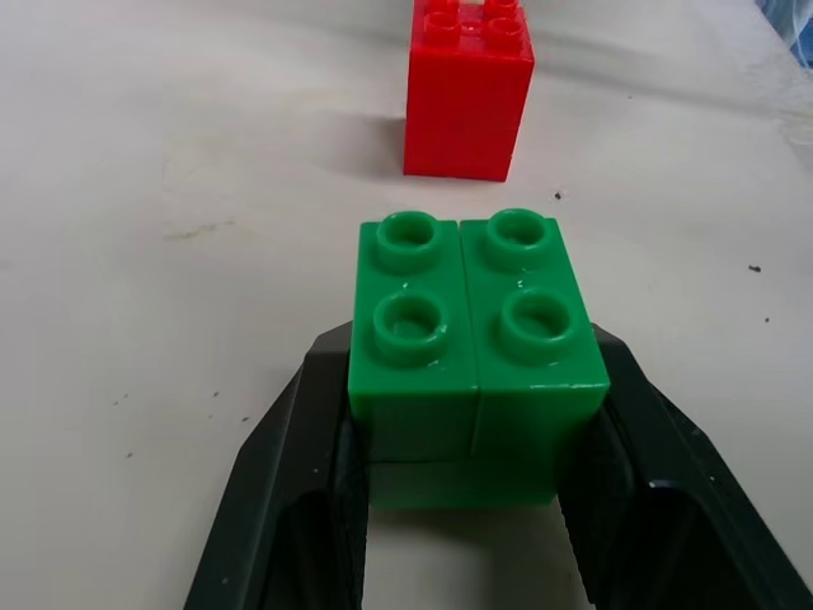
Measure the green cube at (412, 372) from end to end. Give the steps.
Actual size ≈ 3.9 cm
Edge pixels: (412, 212), (412, 460)
Size in pixels = 460 − 212 = 248 px
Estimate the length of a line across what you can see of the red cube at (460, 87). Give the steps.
Actual size ≈ 2.9 cm
Edge pixels: (408, 84), (525, 91)
Size in pixels = √((525 − 408)² + (91 − 84)²) = 117 px
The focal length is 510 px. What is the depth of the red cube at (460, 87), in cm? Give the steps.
Depth = focal length × actual size ÷ size in pixels = 510 × 2.9 ÷ 117 = 12.6 cm
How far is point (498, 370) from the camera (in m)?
0.07
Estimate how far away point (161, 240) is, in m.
0.13
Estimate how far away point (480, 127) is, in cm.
13.4
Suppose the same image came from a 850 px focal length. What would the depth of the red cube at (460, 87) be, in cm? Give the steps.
Depth = focal length × actual size ÷ size in pixels = 850 × 2.9 ÷ 117 = 21.1 cm
